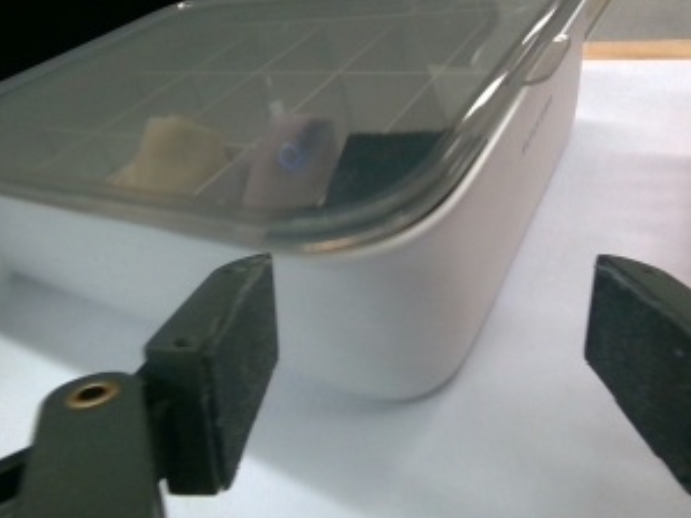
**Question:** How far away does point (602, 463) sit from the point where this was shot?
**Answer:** That's 14.4 centimetres.

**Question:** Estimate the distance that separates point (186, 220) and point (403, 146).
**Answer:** About 7.0 centimetres, straight-line.

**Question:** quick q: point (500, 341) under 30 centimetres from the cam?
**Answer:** Yep.

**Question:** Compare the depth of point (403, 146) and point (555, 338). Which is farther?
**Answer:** Point (555, 338), by depth.

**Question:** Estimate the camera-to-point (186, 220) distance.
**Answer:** Approximately 15.9 centimetres.

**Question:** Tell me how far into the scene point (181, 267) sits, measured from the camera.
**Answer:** That's 17.5 centimetres.

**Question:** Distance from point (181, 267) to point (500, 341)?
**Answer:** Best guess: 11.8 centimetres.

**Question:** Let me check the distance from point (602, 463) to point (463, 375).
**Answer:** It's about 5.3 centimetres.

